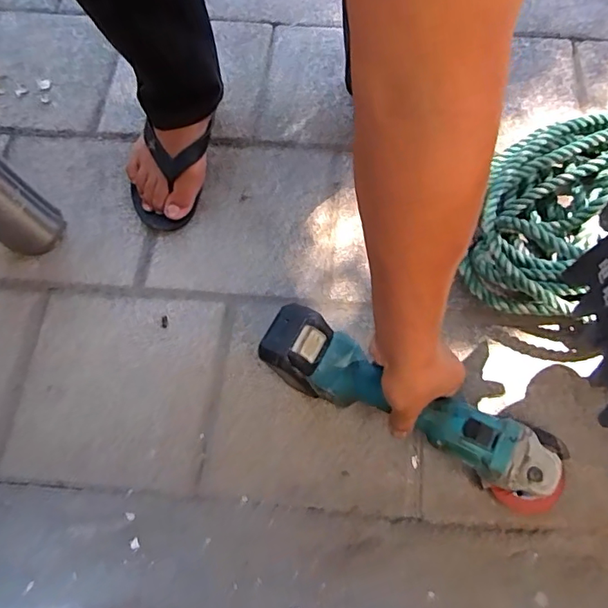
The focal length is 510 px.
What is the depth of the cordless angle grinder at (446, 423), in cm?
57.5
